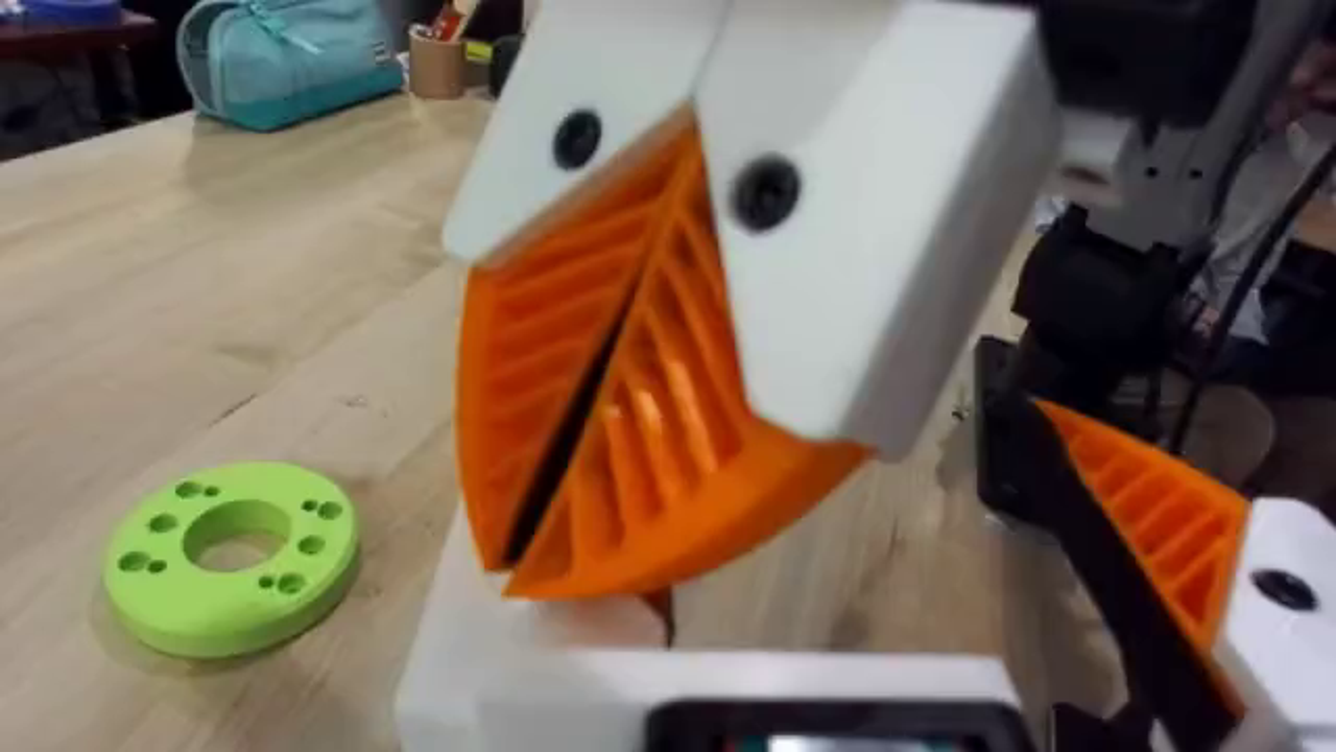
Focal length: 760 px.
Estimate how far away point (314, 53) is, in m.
0.69
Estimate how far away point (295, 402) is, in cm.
40.0
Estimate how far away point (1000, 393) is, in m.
0.47
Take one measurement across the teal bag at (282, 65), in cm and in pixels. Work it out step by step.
Physical size ≈ 21.3 cm
Opposite edges: (178, 65), (399, 65)
Size in pixels = 399 - 178 = 221 px
